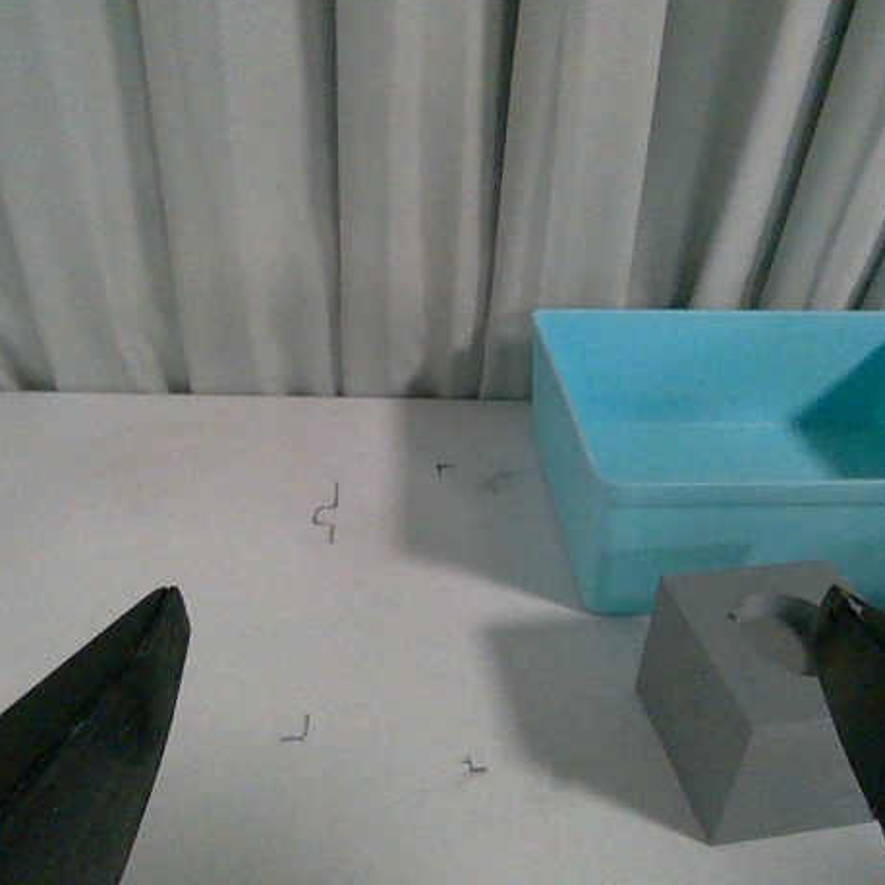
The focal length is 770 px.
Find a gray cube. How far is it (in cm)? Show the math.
Pixel: (731, 696)
Edges: (733, 571), (763, 836)
Size in the image = √((763 - 733)² + (836 - 571)²) = 267 px
Real size ≈ 11.6 cm
Depth = focal length · real size / size in the image = 770 · 11.6 / 267 = 33.5 cm
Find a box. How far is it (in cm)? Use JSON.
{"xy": [860, 441], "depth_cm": 63.0}
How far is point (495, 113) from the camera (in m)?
0.545
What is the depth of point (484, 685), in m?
0.416
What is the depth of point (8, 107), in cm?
52.5
